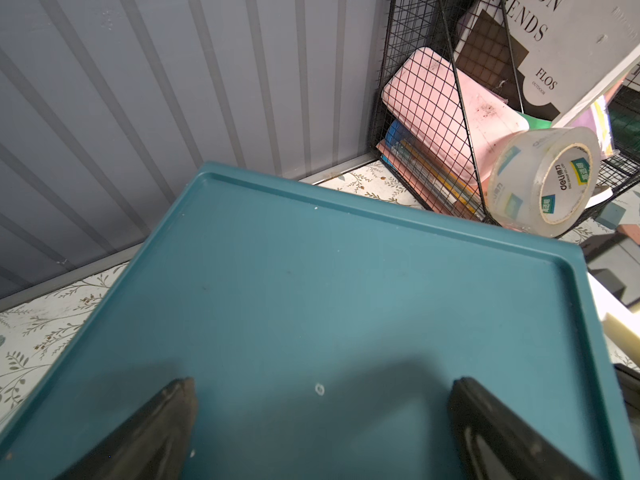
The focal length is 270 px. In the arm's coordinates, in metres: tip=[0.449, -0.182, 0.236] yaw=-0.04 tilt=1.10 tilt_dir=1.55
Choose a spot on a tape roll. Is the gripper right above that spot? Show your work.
Tape roll: at (544, 174)
Going straight down, the gripper lands at: (318, 391)
Offset right in the image ≈ 0.223 m
Offset up in the image ≈ 0.189 m
Image right, in the arm's axes = (cos(yaw), sin(yaw)) = (cos(-0.04), sin(-0.04)) = (0.999, -0.040)
Image up, in the arm's axes = (-sin(yaw), cos(yaw)) = (0.040, 0.999)
Move = offset right × image right + offset up × image up = 0.223 × (0.999, -0.040) + 0.189 × (0.040, 0.999) = (0.230, 0.180) m
Goal = tip + move = (0.449, -0.182) + (0.230, 0.180) = (0.679, -0.002) m
Length of the move = √(0.230² + 0.180²) = 0.292 m
Lined up (within 0.02 m)? 0.292 ≥ 0.02, so no
